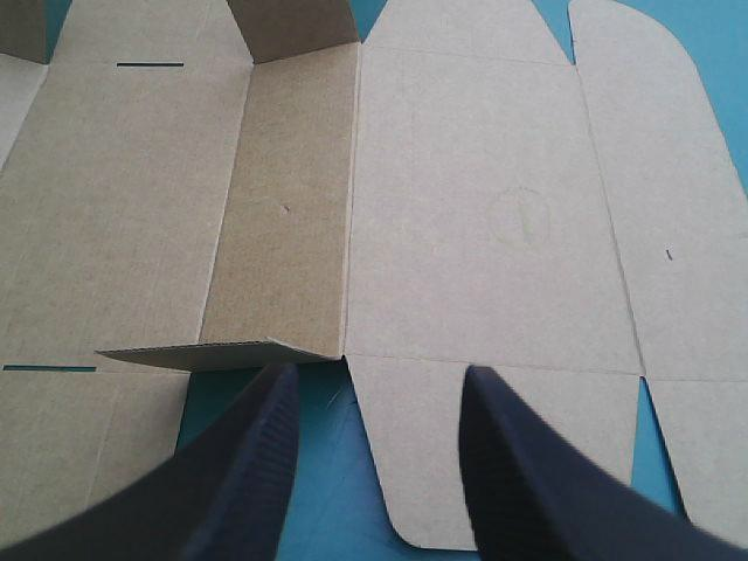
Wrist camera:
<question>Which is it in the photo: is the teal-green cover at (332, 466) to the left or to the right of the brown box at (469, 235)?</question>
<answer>Left</answer>
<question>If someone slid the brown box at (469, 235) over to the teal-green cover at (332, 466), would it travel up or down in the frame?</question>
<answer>Down</answer>
